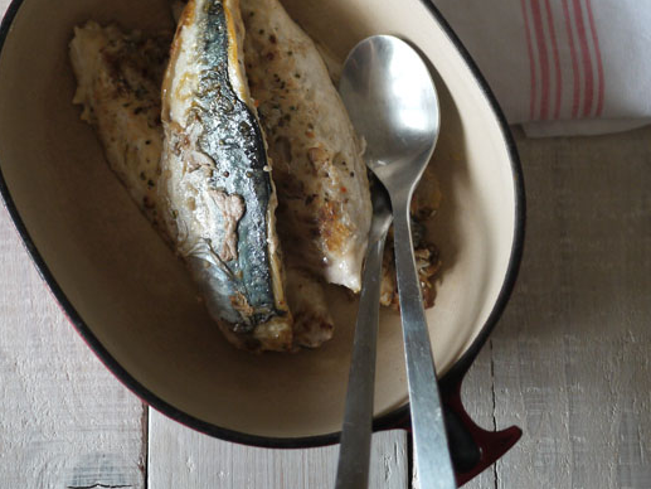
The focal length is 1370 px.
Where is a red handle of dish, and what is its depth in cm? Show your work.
Position in the image: (467, 435)
Edges: (441, 405), (499, 459)
Size in the image = sqrt((499 - 441)**2 + (459 - 405)**2) = 79 px
True size ~ 2.8 cm
Depth = focal length * true size / size in the image = 1370 * 2.8 / 79 = 48.6 cm
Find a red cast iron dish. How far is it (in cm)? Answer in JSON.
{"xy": [126, 246], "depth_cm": 57.7}
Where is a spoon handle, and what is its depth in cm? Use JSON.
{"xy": [356, 417], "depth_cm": 49.3}
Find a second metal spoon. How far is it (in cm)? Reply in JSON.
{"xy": [401, 164], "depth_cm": 56.5}
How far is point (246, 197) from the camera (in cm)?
53.7
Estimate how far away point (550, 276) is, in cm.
59.5
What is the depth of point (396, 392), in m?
0.522
